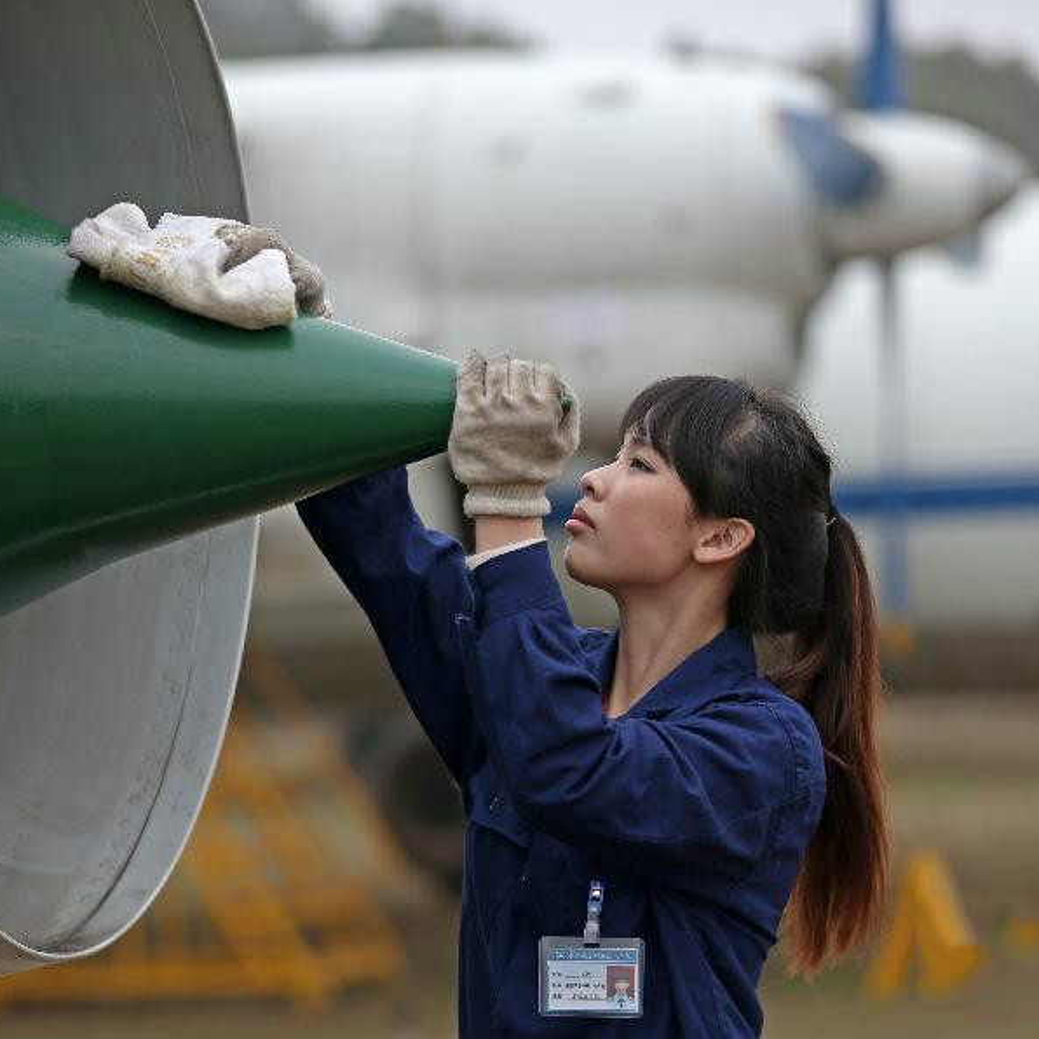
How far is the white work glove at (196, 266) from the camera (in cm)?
912.9
